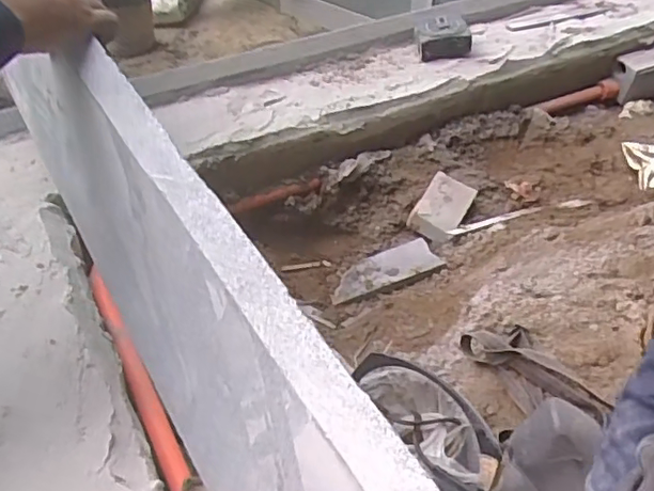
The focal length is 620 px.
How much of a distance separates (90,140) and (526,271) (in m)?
0.489

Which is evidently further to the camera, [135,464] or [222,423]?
[135,464]

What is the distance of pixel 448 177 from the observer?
3.039ft

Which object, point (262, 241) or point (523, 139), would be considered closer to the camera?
point (262, 241)

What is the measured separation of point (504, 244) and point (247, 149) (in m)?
0.370

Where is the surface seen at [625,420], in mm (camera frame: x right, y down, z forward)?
(175, 103, 365)

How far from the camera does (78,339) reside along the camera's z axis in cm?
58.9

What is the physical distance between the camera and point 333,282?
0.863 metres

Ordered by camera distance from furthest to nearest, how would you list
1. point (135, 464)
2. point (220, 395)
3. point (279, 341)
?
point (135, 464) > point (220, 395) > point (279, 341)

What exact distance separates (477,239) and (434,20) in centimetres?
41.4

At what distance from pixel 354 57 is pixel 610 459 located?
81.2 centimetres

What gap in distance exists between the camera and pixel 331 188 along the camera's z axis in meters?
0.920

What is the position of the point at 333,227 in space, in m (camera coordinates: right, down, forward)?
(0.010, -0.026, 0.923)

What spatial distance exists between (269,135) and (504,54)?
0.441 meters

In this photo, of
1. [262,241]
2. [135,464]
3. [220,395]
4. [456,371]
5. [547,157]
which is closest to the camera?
[220,395]

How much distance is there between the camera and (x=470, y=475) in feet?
1.602

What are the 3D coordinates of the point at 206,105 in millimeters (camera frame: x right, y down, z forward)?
(-176, -206, 912)

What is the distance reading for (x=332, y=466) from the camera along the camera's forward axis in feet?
0.960

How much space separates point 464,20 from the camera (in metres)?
1.035

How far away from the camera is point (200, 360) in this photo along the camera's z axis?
41.1 centimetres

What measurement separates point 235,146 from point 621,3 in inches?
33.28

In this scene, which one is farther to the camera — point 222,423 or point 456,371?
point 456,371

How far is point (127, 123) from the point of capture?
468 millimetres
